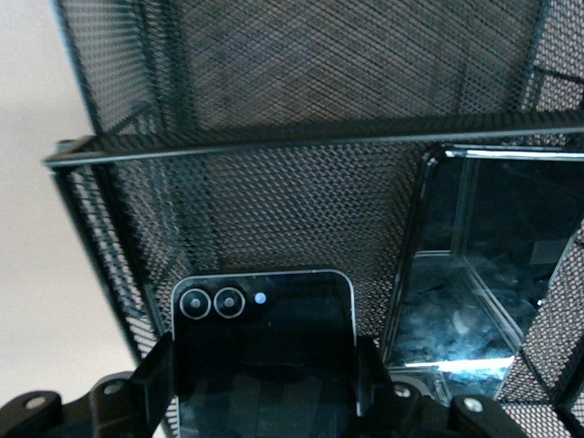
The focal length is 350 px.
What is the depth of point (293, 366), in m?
0.142
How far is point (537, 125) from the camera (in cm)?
11.5
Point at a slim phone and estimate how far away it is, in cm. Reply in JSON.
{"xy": [266, 339], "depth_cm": 14.3}
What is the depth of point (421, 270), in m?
0.157
